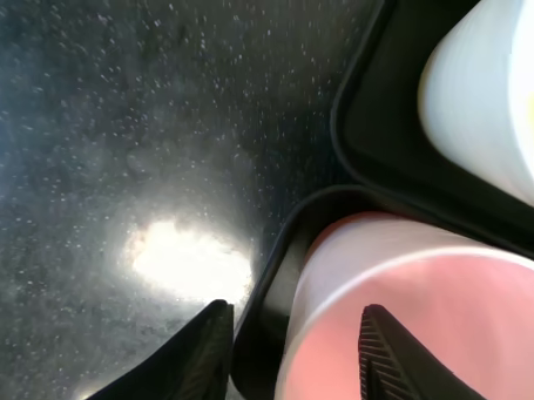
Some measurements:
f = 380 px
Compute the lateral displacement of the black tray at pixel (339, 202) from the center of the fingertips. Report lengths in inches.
0.8 in to the right
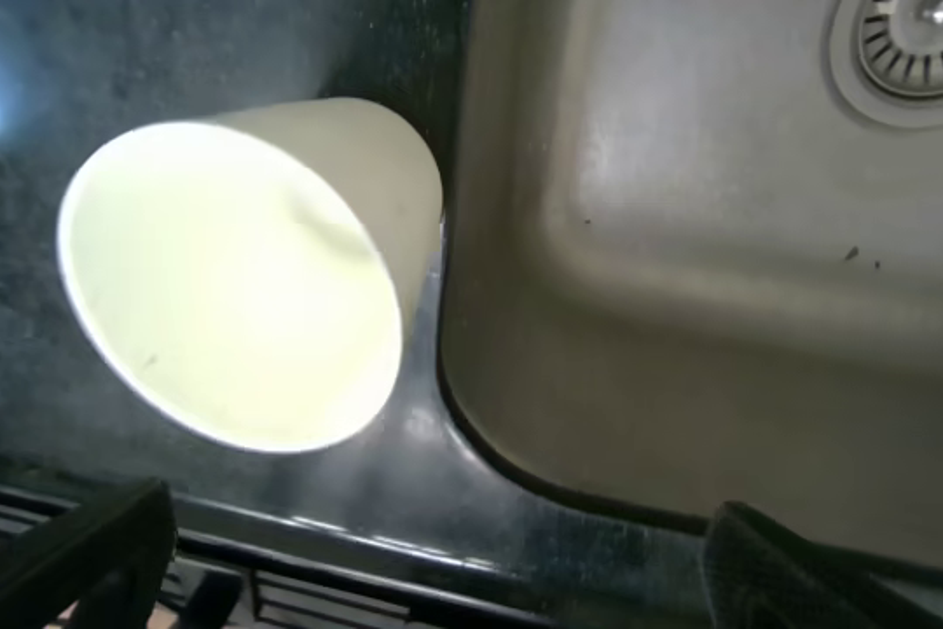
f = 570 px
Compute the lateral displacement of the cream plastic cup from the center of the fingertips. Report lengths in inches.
2.1 in to the left
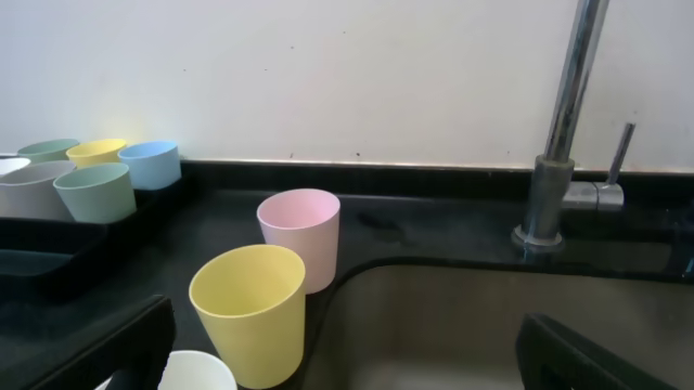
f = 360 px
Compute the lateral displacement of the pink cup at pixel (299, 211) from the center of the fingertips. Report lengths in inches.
2.0 in to the left
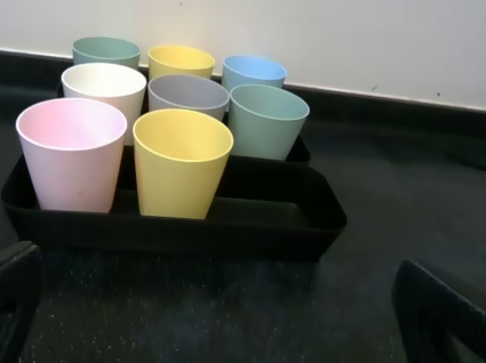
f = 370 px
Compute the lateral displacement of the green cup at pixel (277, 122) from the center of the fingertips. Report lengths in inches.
2.1 in to the right
